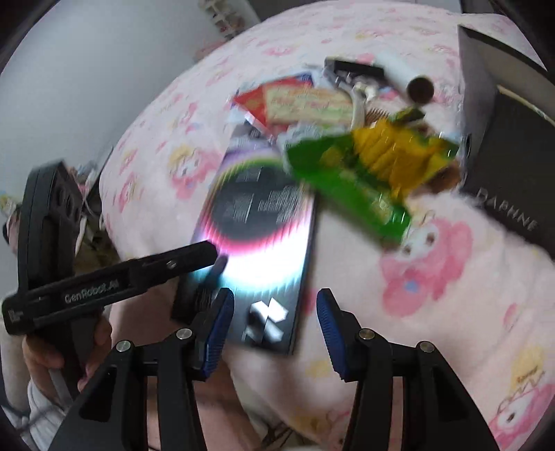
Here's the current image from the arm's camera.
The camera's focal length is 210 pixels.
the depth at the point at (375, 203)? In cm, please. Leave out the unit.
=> 14.0
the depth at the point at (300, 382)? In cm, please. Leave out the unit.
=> 12.7
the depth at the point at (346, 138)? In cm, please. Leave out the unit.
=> 15.5
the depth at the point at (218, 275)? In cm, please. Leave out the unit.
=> 16.6
